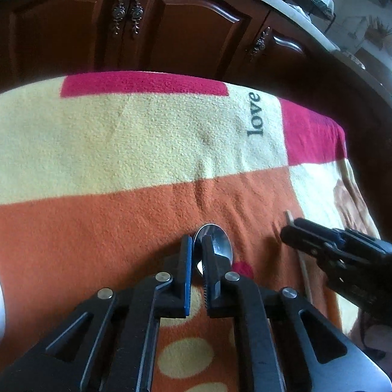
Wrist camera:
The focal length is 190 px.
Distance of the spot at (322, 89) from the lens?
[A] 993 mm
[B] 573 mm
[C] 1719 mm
[B] 573 mm
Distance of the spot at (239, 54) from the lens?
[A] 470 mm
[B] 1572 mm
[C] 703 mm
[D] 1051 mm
[A] 470 mm
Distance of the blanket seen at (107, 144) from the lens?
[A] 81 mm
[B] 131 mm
[B] 131 mm
